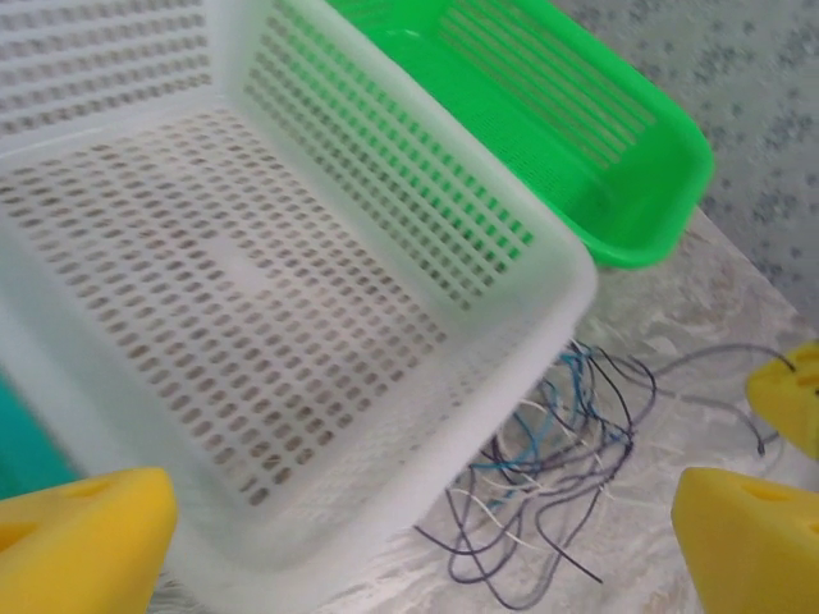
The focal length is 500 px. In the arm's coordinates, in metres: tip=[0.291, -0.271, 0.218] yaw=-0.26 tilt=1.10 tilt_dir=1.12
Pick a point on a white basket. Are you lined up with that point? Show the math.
White basket: at (283, 293)
Going straight down, the gripper lands at: (316, 572)
Offset right in the picture ~ -0.027 m
Offset up in the picture ~ 0.170 m
Picture right, in the arm's axes = (cos(yaw), sin(yaw)) = (cos(-0.26), sin(-0.26)) = (0.966, -0.257)
Picture up, in the arm's axes = (-sin(yaw), cos(yaw)) = (0.257, 0.966)
Move = offset right * picture right + offset up * picture up = -0.027 * (0.966, -0.257) + 0.170 * (0.257, 0.966) = (0.018, 0.171) m
Target = tip + move = (0.291, -0.271) + (0.018, 0.171) = (0.309, -0.100) m
Distance to move = sqrt(0.018**2 + 0.171**2) = 0.172 m
Lined up (within 0.02 m)? 0.172 >= 0.02, so no
